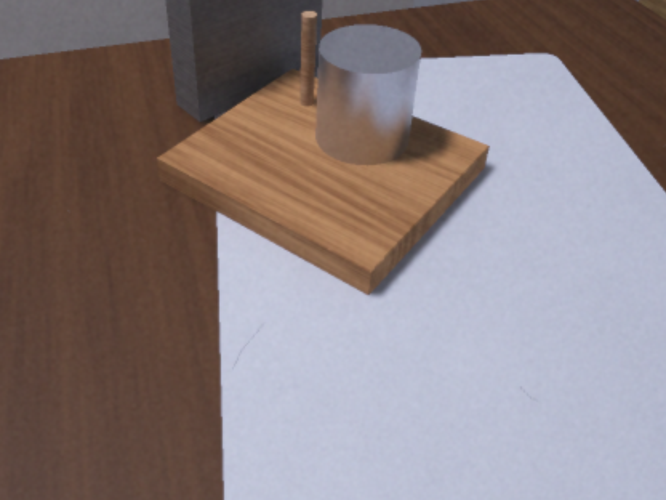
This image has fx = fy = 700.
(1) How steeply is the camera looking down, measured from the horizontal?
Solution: 45°
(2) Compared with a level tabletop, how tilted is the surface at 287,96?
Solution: 0°
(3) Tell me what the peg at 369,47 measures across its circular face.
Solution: 4.6 centimeters
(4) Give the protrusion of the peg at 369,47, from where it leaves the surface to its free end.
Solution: 5.0 centimeters
